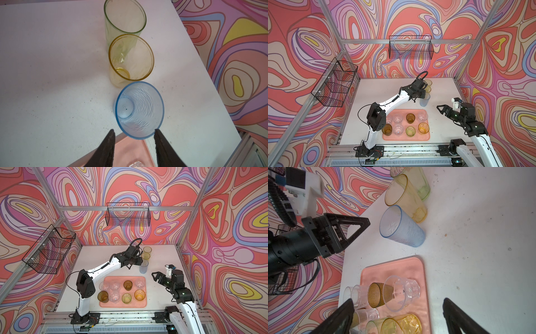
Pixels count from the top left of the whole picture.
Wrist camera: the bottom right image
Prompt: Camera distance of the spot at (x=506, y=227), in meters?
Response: Approx. 0.196 meters.

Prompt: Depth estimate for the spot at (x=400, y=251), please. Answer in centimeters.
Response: Approx. 38.1 centimeters.

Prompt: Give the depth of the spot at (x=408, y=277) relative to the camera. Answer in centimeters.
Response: Approx. 32.9 centimeters.

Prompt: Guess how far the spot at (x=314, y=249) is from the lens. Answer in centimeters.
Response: Approx. 17.1 centimeters.

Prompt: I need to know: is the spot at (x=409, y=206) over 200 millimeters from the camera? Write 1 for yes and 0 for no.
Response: 1

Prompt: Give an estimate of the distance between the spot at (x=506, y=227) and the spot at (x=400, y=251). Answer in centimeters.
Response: Approx. 28.6 centimeters.

